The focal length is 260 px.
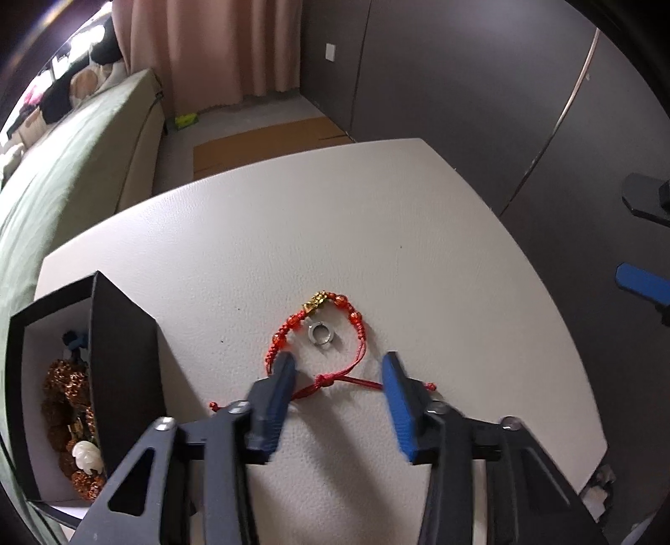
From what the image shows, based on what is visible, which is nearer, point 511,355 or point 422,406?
point 422,406

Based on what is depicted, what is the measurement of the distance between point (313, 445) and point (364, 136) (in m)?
1.037

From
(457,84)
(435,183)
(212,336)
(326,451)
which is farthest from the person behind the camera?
(457,84)

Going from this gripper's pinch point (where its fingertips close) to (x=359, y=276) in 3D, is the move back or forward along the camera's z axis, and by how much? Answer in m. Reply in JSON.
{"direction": "forward", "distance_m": 0.022}

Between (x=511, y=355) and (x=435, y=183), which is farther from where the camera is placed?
(x=435, y=183)

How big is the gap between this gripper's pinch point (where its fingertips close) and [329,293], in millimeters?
36

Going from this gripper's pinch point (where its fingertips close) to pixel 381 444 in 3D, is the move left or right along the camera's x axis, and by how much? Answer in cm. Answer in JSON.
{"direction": "right", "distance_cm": 2.2}

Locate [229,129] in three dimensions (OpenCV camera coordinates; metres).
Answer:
(-0.525, -0.787, 0.997)

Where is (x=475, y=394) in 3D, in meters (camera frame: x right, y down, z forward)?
(0.078, 0.058, 0.122)

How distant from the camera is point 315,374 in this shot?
0.124m

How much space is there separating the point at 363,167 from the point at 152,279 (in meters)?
0.183

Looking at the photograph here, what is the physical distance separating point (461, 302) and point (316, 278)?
0.091m

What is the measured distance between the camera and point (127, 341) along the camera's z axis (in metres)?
0.090

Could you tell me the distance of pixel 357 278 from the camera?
151 millimetres

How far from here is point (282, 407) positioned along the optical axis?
8.3cm

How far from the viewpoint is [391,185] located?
191mm

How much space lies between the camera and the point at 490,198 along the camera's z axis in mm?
505

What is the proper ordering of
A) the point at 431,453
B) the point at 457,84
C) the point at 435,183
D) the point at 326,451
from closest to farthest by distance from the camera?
the point at 431,453 < the point at 326,451 < the point at 435,183 < the point at 457,84

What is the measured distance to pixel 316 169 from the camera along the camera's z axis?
19.4 centimetres

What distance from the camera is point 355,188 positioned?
186 millimetres

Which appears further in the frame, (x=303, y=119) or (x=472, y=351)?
(x=303, y=119)

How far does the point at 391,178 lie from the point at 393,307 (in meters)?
0.114

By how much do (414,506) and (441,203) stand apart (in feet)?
0.681

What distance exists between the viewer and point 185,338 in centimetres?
12.6

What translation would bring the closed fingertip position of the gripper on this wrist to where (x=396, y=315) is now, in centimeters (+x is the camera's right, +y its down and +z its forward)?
(3.3, -2.1, 1.2)

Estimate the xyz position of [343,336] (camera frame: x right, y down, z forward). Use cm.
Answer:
(0.3, 2.3, 13.5)

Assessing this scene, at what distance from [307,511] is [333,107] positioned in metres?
1.323
